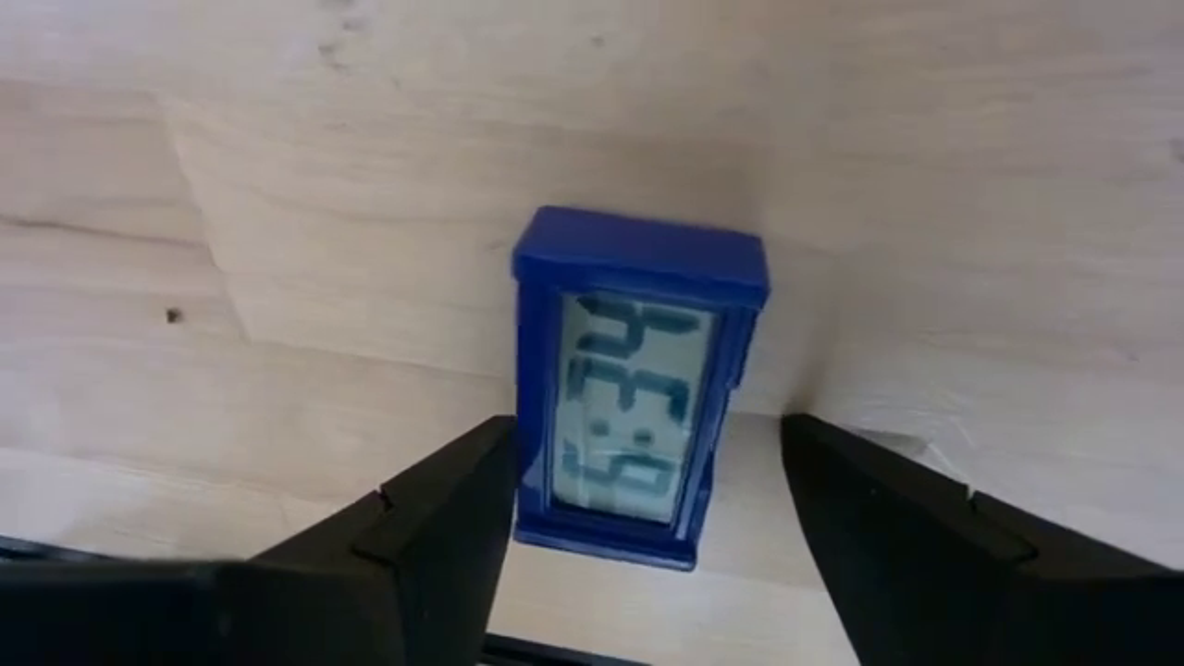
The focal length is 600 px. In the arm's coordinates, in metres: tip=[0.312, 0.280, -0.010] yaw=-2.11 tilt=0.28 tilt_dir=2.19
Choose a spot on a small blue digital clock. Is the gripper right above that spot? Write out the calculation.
Small blue digital clock: pixel (642, 289)
Where the gripper would land: (651, 436)
Offset right in the image ≈ -0.003 m
Offset up in the image ≈ 0.038 m
Image right, in the arm's axes = (cos(yaw), sin(yaw)) = (cos(-2.11), sin(-2.11)) = (-0.513, -0.858)
Image up, in the arm's axes = (-sin(yaw), cos(yaw)) = (0.858, -0.513)
Move = offset right * image right + offset up * image up = -0.003 * (-0.513, -0.858) + 0.038 * (0.858, -0.513) = (0.034, -0.017) m
New position = tip + move = (0.312, 0.280) + (0.034, -0.017) = (0.346, 0.263) m
Length of the move = sqrt(0.034^2 + (-0.017)^2) = 0.038 m
Lined up (within 0.02 m)? 0.038 >= 0.02, so no
